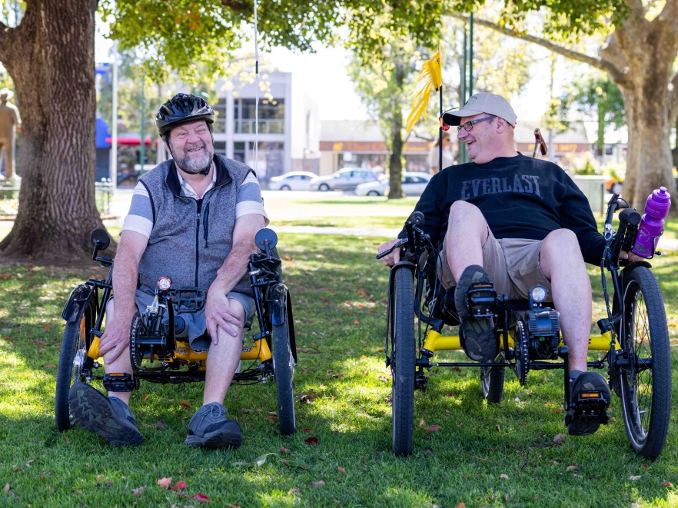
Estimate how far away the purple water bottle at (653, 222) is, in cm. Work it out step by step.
Endpoints: (664, 187), (642, 257)
True size ≈ 29.7 cm
Size in pixels = sqrt((664 - 642)^2 + (257 - 187)^2) = 73 px
Focal length ≈ 880 px
Distance = focal length * true size / size in pixels = 880 * 29.7 / 73 = 358.0 cm
